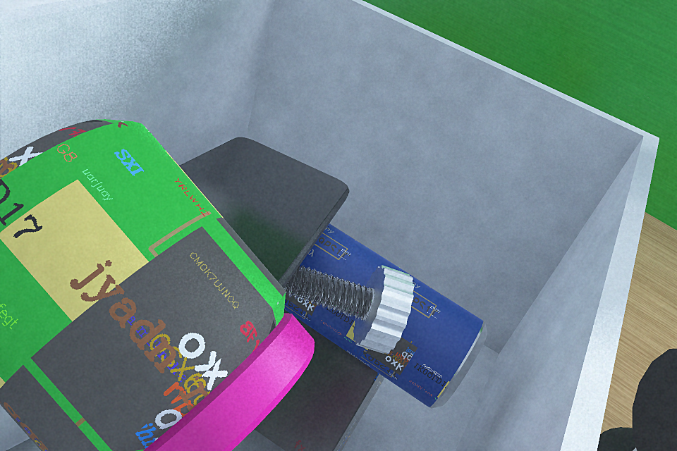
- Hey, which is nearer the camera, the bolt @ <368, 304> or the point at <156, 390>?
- Out of the bolt @ <368, 304> and the point at <156, 390>, closest to the camera is the point at <156, 390>.
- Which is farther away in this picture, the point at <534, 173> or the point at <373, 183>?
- Measured from the camera, the farther of the point at <534, 173> and the point at <373, 183> is the point at <373, 183>.
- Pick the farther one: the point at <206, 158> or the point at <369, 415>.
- Checking the point at <206, 158> against the point at <369, 415>, the farther from the camera turns out to be the point at <369, 415>.
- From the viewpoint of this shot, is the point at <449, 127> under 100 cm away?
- yes
